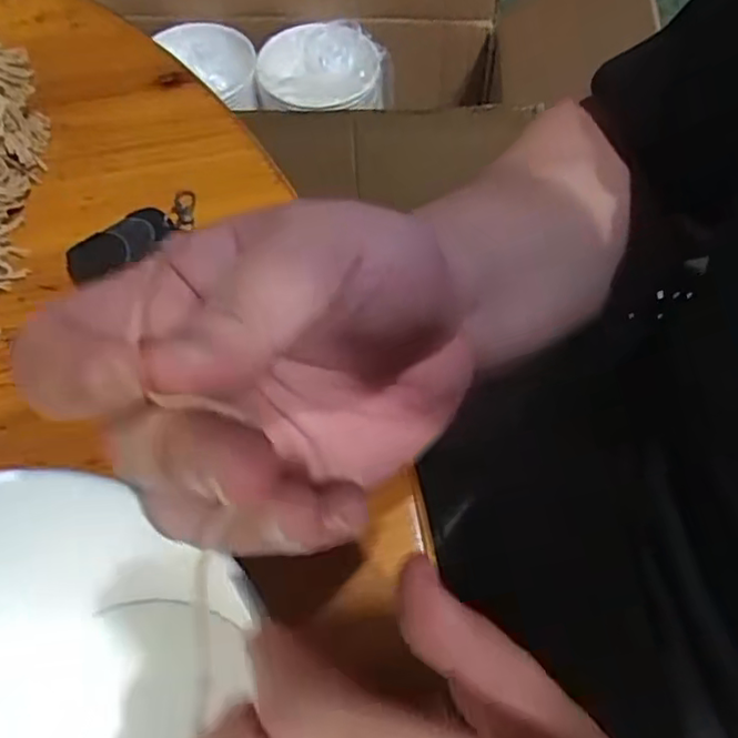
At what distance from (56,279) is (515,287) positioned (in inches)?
11.16

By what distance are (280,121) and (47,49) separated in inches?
6.73

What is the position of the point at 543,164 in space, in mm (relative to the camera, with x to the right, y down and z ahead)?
(85, -97, 333)

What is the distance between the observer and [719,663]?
0.252m

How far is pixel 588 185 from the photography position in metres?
0.325

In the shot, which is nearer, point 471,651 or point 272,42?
point 471,651

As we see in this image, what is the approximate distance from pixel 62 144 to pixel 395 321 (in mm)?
362

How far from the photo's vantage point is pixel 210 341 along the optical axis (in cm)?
16.1

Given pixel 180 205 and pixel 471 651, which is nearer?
pixel 471 651

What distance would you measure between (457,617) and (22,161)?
392 millimetres

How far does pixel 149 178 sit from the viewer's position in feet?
1.481

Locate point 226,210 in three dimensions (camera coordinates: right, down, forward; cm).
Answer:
(-8.6, -9.7, 44.0)

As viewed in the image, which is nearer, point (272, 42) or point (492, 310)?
point (492, 310)

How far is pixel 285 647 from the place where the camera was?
15.2 cm

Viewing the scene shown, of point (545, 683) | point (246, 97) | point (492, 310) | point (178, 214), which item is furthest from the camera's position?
point (246, 97)

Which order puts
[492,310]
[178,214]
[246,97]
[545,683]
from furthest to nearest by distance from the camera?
[246,97], [178,214], [492,310], [545,683]

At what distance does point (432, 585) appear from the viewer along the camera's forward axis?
7.60 inches

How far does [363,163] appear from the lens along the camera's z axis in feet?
1.916

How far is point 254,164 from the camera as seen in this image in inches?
17.80

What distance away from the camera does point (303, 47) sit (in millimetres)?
963

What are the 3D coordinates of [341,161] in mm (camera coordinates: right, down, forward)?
(-21, -175, 601)

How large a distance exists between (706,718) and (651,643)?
0.030 m

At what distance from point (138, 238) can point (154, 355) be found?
0.281 m
